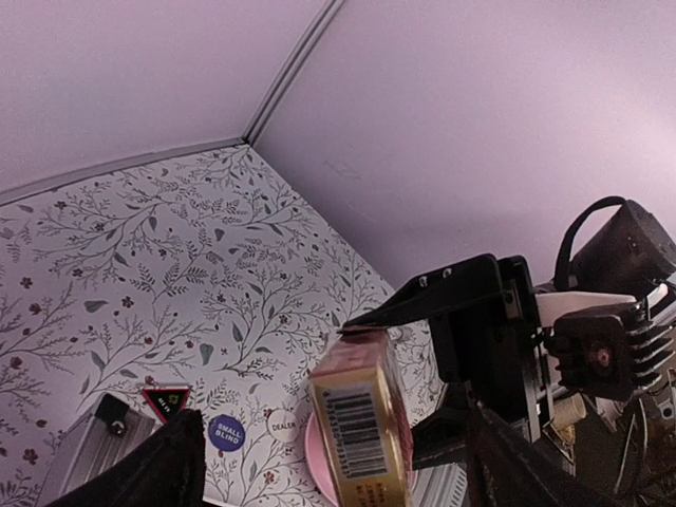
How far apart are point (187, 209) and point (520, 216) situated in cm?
64.3

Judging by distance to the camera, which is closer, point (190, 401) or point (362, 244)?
point (190, 401)

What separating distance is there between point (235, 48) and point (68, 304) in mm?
525

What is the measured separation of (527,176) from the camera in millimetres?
640

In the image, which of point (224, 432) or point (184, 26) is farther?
point (184, 26)

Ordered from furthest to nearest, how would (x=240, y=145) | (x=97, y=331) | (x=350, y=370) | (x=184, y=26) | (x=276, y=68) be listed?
(x=240, y=145) > (x=276, y=68) > (x=184, y=26) > (x=97, y=331) > (x=350, y=370)

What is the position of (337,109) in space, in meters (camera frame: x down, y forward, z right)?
(-0.317, 0.779, 0.006)

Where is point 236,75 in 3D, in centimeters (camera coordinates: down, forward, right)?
(-35.4, 66.0, -20.1)

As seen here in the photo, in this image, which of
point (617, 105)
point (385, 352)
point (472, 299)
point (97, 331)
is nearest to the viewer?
point (385, 352)

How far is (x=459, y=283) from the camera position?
0.536ft

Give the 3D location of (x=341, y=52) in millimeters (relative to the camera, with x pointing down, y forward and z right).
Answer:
(-438, 723, 16)

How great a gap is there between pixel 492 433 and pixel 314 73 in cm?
83.4

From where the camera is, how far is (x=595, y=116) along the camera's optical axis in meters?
0.534

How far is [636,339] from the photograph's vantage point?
0.298 ft

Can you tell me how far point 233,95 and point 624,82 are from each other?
80.6cm

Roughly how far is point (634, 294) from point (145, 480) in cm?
24.8

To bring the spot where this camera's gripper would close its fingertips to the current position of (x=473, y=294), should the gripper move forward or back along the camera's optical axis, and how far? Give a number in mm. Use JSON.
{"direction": "forward", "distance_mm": 68}

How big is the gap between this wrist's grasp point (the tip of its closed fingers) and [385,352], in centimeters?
3.8

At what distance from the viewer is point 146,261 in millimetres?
473

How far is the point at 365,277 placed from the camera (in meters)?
0.768

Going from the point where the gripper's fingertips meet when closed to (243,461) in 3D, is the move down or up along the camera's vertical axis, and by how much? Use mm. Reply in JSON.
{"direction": "down", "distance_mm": 203}

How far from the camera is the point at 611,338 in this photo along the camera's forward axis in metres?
0.103

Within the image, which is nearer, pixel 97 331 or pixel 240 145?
pixel 97 331

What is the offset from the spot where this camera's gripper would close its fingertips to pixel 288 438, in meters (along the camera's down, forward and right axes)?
(0.198, 0.332, -0.060)

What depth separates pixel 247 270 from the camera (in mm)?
585

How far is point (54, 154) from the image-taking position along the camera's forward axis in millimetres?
429

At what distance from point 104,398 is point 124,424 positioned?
1.6 cm
